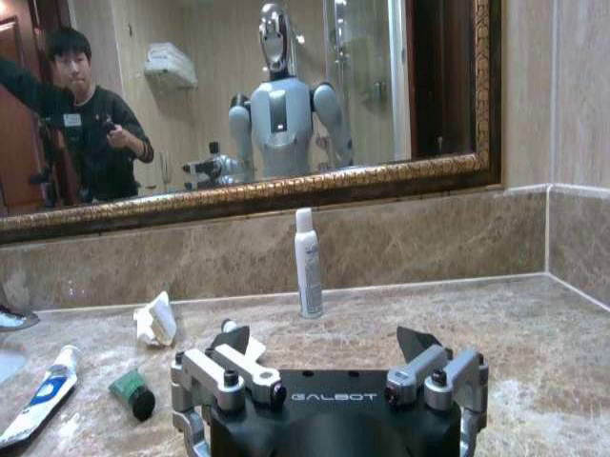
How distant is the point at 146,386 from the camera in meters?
0.411

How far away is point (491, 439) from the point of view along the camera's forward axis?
27.1cm

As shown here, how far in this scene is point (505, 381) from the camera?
33.4 centimetres

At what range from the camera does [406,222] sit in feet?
1.957

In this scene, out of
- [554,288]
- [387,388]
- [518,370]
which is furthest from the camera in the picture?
[554,288]

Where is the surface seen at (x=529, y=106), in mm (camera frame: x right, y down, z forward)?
(397, -172, 552)

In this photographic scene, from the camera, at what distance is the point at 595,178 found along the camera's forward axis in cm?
46.4

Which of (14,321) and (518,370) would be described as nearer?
(518,370)

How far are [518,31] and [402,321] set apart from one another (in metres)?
0.436

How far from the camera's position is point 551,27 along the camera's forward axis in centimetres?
53.7

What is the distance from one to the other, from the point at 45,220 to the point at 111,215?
0.551ft

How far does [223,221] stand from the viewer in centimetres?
64.5

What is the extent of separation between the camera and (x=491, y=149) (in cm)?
55.8

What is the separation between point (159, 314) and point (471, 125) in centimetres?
59.9

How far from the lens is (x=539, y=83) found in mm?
546

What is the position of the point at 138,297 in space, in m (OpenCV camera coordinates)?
(-0.379, 0.107, 0.694)

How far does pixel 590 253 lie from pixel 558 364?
0.210 meters

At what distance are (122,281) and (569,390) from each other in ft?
2.566

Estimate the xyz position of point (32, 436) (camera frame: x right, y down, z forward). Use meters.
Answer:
(-0.310, 0.172, 0.349)

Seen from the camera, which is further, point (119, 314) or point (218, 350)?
point (119, 314)

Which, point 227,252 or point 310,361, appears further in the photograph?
point 227,252

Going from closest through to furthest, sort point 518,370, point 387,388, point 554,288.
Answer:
point 387,388 → point 518,370 → point 554,288

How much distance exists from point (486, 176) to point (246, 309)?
485mm
